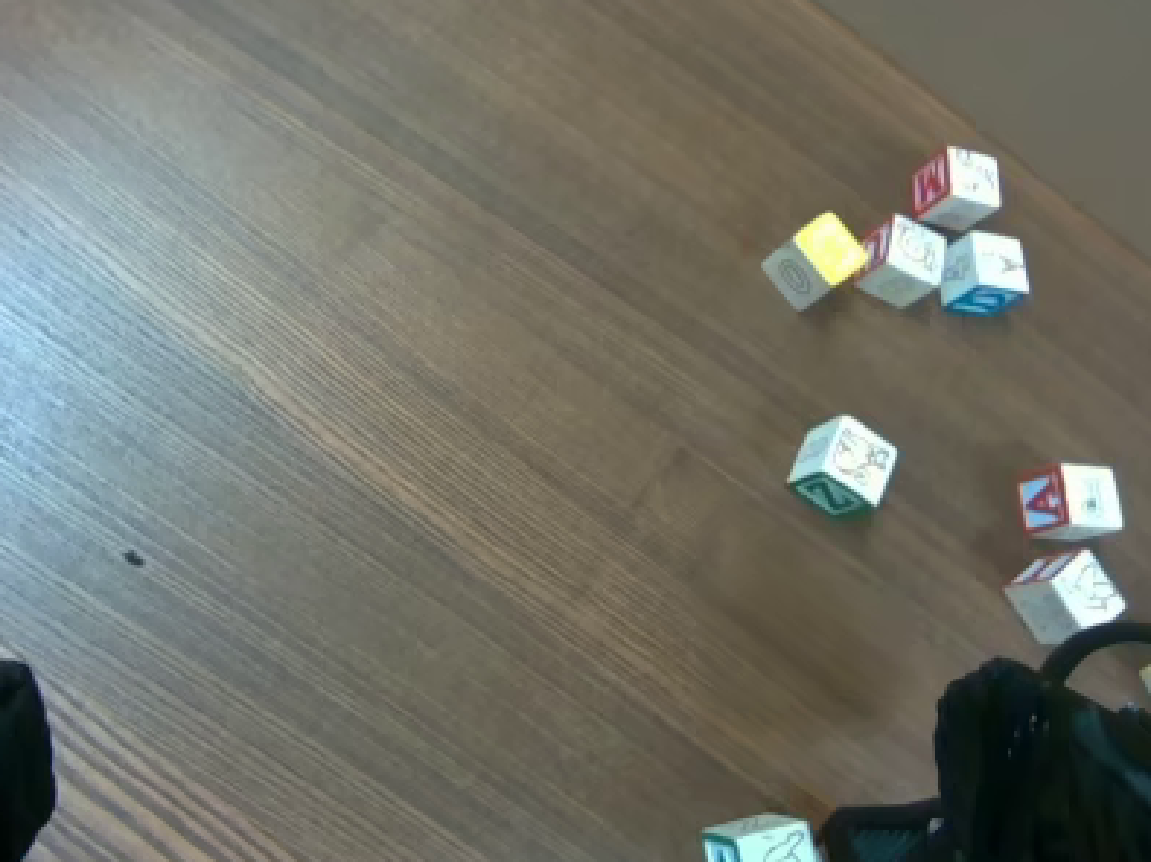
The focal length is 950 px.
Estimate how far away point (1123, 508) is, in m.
0.476
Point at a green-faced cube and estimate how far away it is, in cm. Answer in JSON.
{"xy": [849, 458], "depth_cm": 40.5}
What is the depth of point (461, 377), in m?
0.400
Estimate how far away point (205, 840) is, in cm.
31.7
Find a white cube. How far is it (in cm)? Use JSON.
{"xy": [1065, 595], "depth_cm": 41.2}
